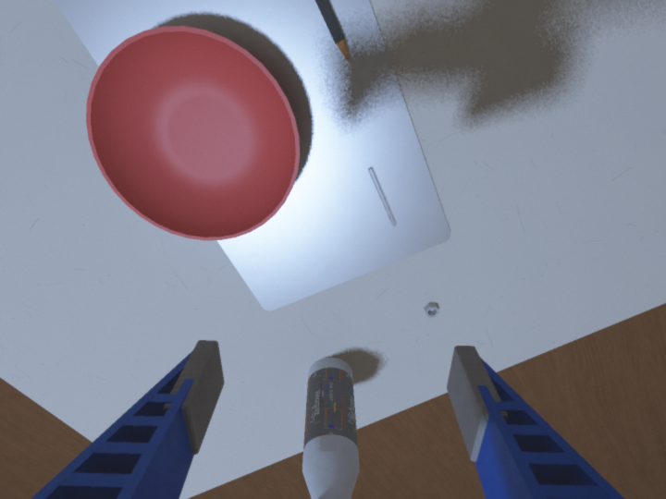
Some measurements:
[request] Give me the range from the camera to the nut at (433, 312).
[a] 227 millimeters
[b] 134 millimeters
[c] 79 millimeters
[d] 385 millimeters
[reply] d
[request] How far is the bowl at (192, 133) from the nut at (433, 312)?
[a] 283 millimeters
[b] 143 millimeters
[reply] a
[request] camera to the bowl at (192, 133) distance pls
[a] 144 millimeters
[b] 70 millimeters
[c] 610 millimeters
[d] 297 millimeters
[reply] d
[request] camera to the bottle at (330, 431) distance pls
[a] 222 millimeters
[b] 334 millimeters
[reply] b
[request] Would you say the spot at pixel (269, 66) sits under 400 millimeters away from the camera?
[a] No
[b] Yes
[reply] b
[request] Tell me if the spot at pixel (652, 14) is farther away than the spot at pixel (611, 238).
[a] No
[b] Yes
[reply] a
[request] Which of the spot at pixel (406, 101) and the spot at pixel (636, 467) is the camera farther from?
[a] the spot at pixel (406, 101)
[b] the spot at pixel (636, 467)
[reply] b
